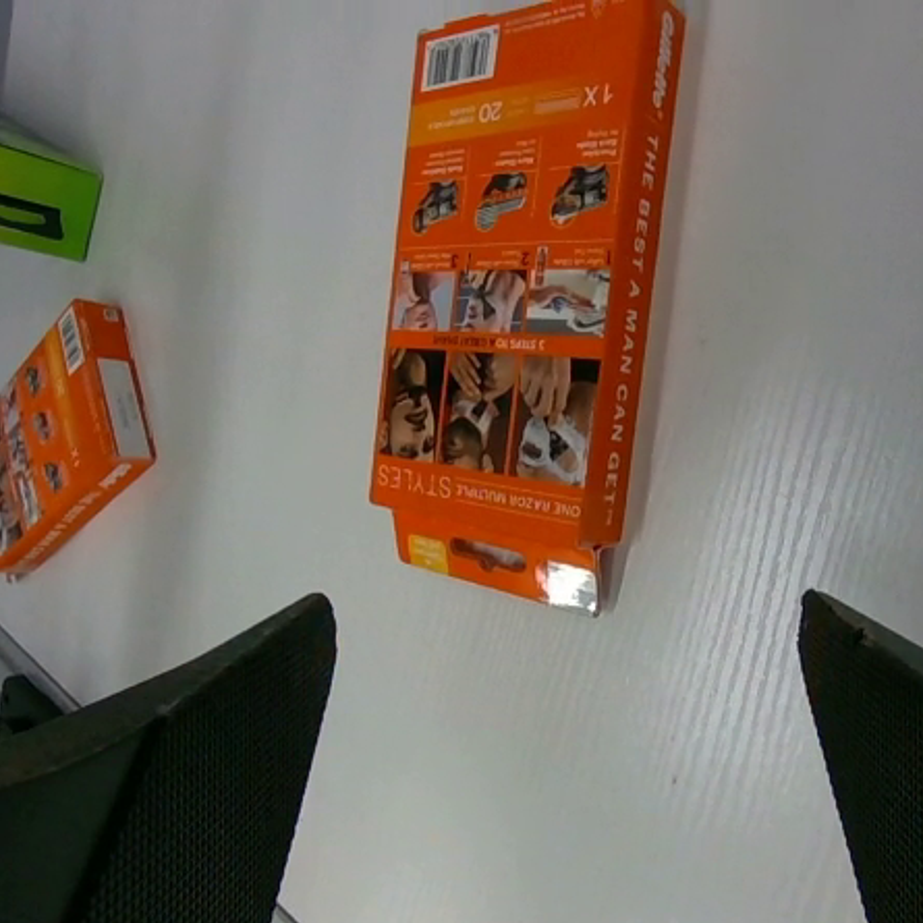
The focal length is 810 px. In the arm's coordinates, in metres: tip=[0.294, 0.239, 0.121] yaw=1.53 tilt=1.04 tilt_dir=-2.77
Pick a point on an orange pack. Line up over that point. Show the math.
Orange pack: at (542, 104)
Spot straight below the gripper: (779, 581)
Offset right in the image ≈ -0.064 m
Offset up in the image ≈ 0.154 m
Image right, in the arm's axes = (cos(yaw), sin(yaw)) = (cos(1.53), sin(1.53)) = (0.041, 0.999)
Image up, in the arm's axes = (-sin(yaw), cos(yaw)) = (-0.999, 0.041)
Move = offset right × image right + offset up × image up = -0.064 × (0.041, 0.999) + 0.154 × (-0.999, 0.041) = (-0.156, -0.058) m
Goal = tip + move = (0.294, 0.239) + (-0.156, -0.058) = (0.138, 0.181) m
Length of the move = √((-0.156)² + (-0.058)²) = 0.166 m
Already lined up (within 0.02 m)? 0.166 ≥ 0.02, so no
